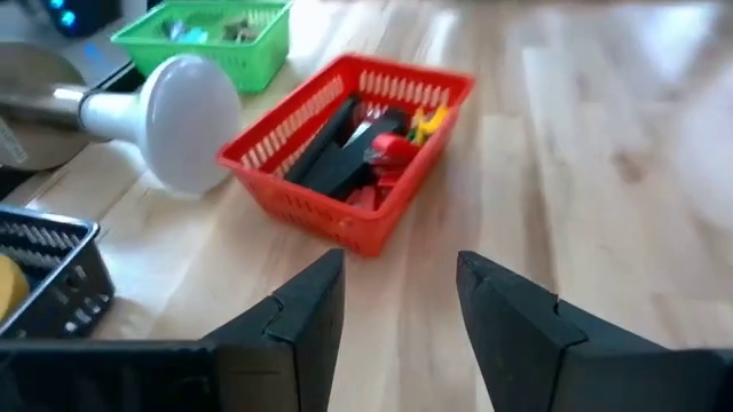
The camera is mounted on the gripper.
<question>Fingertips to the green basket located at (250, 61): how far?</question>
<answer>Approximately 31.9 cm.</answer>
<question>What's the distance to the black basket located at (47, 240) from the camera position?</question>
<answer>Approximately 20.7 cm.</answer>
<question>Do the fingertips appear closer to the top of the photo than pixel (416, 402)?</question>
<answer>Yes.</answer>
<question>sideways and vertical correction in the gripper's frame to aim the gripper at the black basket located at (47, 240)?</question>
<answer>Left: 19.2 cm; down: 3.2 cm.</answer>
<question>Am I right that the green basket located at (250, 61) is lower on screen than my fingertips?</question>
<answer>No.</answer>
